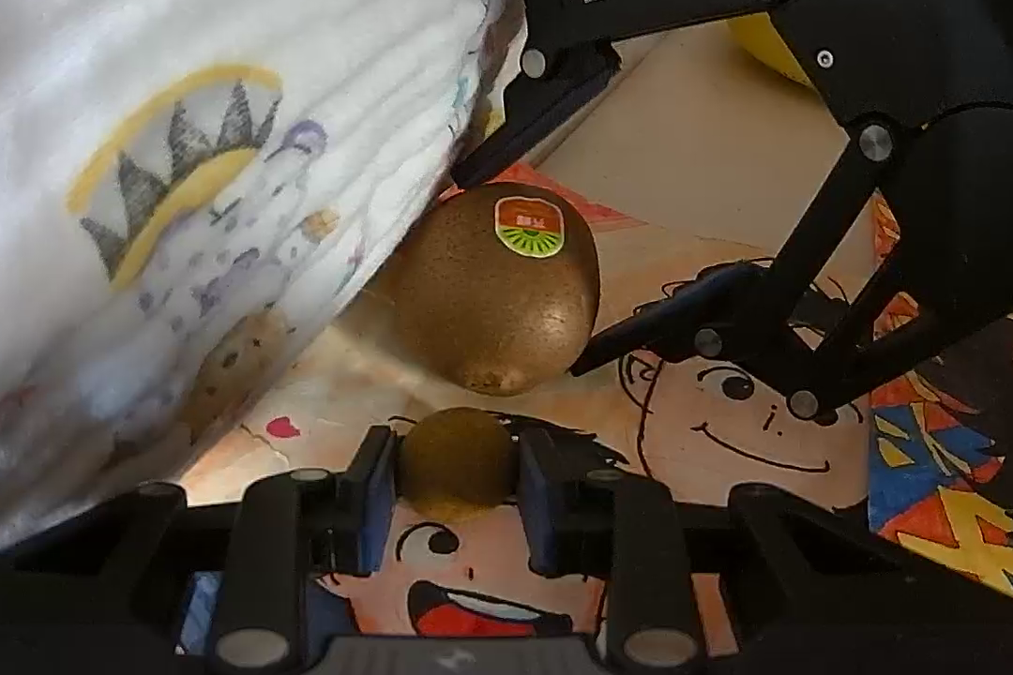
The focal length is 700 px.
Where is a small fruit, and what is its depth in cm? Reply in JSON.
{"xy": [455, 460], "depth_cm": 14.7}
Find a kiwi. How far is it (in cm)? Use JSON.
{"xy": [497, 307], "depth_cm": 16.6}
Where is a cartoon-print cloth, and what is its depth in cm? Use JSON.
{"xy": [732, 442], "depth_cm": 17.3}
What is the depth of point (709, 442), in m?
0.174
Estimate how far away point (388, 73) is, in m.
0.114
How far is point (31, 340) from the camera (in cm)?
6.3
